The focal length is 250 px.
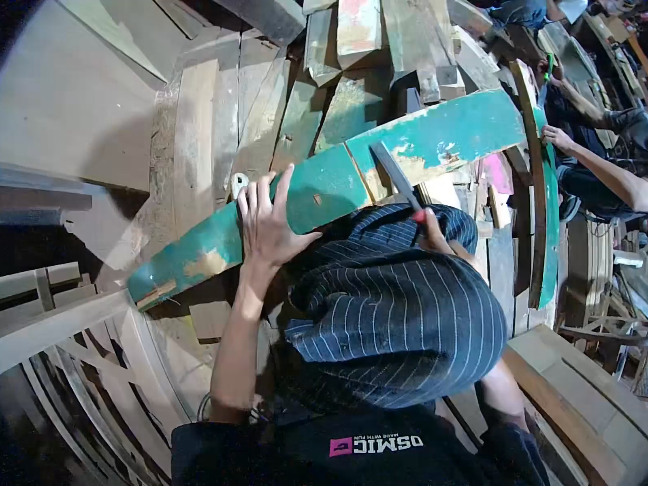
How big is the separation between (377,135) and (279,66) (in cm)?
46.8

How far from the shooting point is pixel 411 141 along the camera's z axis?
1.053 ft

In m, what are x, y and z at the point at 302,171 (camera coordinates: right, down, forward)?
(-0.034, -0.107, 0.363)

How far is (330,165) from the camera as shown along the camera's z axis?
351 millimetres

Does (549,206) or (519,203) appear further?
(519,203)

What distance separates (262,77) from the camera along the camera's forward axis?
562 mm

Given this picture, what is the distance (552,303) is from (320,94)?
1.18 metres

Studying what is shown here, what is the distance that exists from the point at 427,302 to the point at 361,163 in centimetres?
23.8

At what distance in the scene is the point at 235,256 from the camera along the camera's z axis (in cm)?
40.7

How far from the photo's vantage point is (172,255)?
0.43 meters

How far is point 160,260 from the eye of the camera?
0.44 metres

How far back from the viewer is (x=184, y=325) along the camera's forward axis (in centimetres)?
57.8

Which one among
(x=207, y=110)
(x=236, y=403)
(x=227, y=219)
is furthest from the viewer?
(x=207, y=110)

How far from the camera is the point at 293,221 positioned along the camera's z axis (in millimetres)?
371

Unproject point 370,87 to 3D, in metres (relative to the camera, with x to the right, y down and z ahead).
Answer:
(0.086, -0.305, 0.413)

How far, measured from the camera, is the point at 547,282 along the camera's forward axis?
56.3 centimetres

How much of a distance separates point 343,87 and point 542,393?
89.7 centimetres

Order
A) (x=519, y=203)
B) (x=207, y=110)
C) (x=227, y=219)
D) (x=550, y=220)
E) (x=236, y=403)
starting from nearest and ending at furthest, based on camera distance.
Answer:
(x=236, y=403) → (x=227, y=219) → (x=207, y=110) → (x=550, y=220) → (x=519, y=203)

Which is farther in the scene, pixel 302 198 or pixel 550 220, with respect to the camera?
pixel 550 220

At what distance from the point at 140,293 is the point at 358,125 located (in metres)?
0.61

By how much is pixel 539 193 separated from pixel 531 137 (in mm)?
196

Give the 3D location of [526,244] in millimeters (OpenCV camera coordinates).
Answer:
(747, 8, 697)

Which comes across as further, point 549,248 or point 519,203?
point 519,203
